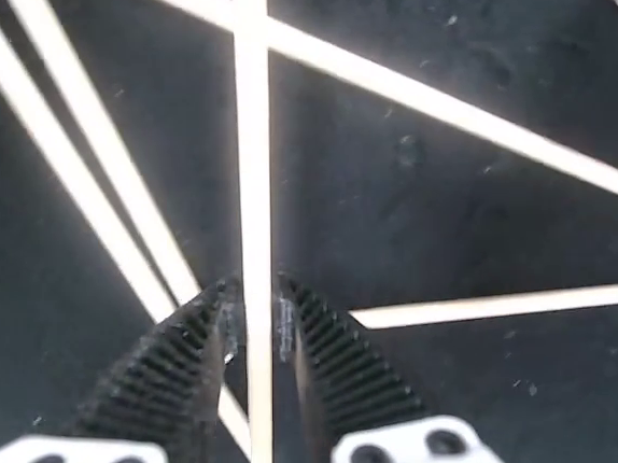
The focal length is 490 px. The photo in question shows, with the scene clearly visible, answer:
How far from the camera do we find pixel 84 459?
0.234 ft

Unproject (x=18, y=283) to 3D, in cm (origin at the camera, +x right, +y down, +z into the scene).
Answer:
(-8.3, 1.5, 13.8)

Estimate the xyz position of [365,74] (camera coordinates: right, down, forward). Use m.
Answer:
(0.015, -0.042, 0.131)

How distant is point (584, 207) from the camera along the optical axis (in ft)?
0.518

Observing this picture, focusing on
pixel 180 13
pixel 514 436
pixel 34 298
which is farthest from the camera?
pixel 514 436

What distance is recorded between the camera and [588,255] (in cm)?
16.6

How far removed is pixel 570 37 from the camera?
13.6 centimetres

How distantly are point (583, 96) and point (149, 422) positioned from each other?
0.141 metres

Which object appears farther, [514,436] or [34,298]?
[514,436]

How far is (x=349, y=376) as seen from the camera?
0.315 ft

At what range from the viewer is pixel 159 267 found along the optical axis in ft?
0.471

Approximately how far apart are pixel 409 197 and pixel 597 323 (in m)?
0.090

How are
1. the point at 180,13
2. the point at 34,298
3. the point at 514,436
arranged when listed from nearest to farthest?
the point at 180,13 → the point at 34,298 → the point at 514,436

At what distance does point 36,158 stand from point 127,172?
0.89 inches

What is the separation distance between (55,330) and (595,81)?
174 millimetres

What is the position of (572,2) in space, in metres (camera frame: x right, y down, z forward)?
(0.070, -0.061, 0.132)

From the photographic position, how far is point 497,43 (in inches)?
5.24

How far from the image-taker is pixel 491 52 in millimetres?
134

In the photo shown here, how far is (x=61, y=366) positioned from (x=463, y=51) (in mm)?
150

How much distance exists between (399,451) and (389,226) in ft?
0.273

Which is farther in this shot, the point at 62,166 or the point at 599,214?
the point at 599,214

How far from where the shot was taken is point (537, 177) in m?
0.151

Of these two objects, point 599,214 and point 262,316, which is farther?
point 599,214
